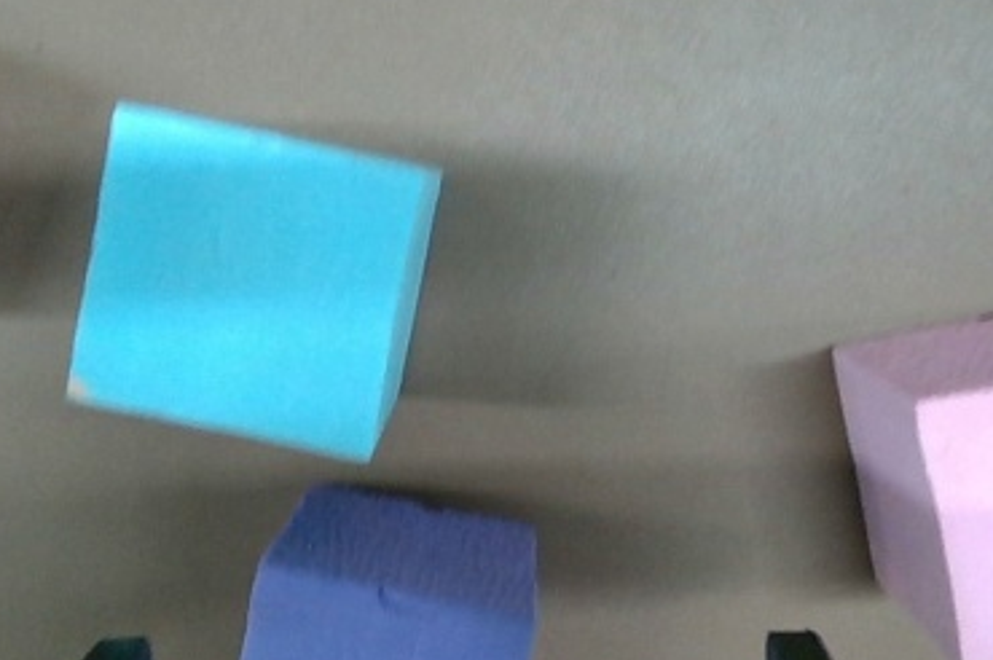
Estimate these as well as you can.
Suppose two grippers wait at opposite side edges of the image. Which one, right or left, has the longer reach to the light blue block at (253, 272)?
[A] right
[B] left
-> A
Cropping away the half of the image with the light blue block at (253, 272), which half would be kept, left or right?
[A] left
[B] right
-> B
